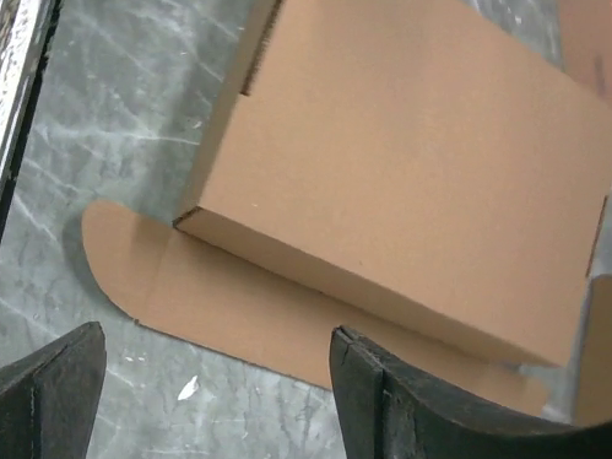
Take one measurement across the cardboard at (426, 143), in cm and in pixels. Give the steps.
Actual size ~ 18.8 cm
Edges: (360, 306), (478, 15)
Apparent size = sqrt((478 - 360)**2 + (306 - 15)**2) = 314 px
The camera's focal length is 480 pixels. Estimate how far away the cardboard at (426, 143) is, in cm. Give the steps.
Distance = focal length * actual size / apparent size = 480 * 18.8 / 314 = 28.7 cm
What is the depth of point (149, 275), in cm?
27.8
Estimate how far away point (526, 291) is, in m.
0.292
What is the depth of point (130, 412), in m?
0.274
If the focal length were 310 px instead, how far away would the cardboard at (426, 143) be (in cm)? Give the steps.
Distance = focal length * actual size / apparent size = 310 * 18.8 / 314 = 18.6 cm
